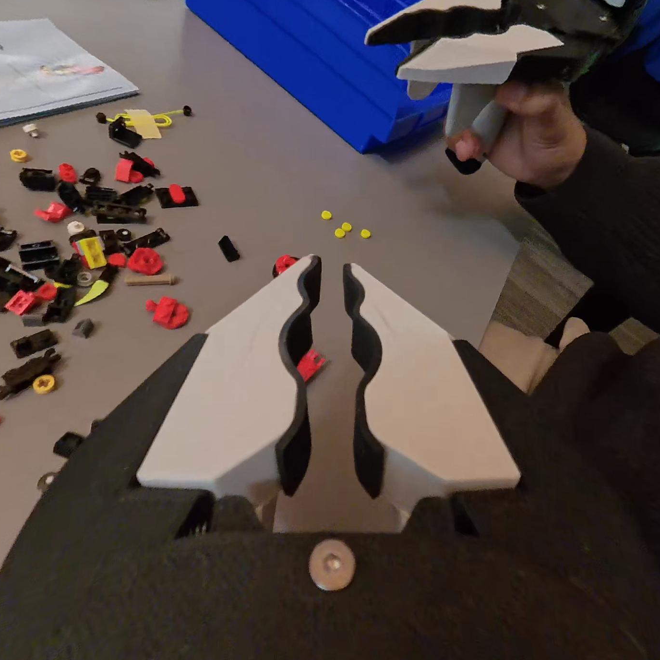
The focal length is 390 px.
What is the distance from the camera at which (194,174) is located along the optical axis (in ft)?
0.924

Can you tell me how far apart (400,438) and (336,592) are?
0.027 meters

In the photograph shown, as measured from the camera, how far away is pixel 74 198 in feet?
0.741

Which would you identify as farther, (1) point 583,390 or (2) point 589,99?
(2) point 589,99

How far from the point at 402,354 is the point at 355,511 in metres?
0.141

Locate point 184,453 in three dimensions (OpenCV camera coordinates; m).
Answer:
(-0.026, 0.022, 0.070)

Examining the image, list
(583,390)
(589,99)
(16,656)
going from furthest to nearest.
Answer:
(589,99) → (583,390) → (16,656)

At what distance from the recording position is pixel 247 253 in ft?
0.859

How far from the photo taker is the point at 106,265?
0.712ft

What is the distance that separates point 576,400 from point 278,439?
0.250 meters

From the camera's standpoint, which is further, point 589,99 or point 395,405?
point 589,99

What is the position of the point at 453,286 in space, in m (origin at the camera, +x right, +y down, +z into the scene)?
(0.104, -0.037, 0.322)

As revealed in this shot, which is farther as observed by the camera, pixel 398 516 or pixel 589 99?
pixel 589 99

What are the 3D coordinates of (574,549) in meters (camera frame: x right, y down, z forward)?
(0.035, 0.031, 0.057)

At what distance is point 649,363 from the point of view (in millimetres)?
242

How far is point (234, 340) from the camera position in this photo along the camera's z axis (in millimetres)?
95

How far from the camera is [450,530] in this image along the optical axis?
5.9 cm

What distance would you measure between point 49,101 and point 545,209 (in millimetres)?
394

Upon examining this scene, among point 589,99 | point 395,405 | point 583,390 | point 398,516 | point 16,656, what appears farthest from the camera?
point 589,99

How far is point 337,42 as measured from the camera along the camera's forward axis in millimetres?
322

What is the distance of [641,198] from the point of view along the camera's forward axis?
11.77 inches

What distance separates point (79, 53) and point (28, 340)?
265 millimetres

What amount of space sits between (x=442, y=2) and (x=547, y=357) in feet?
0.875
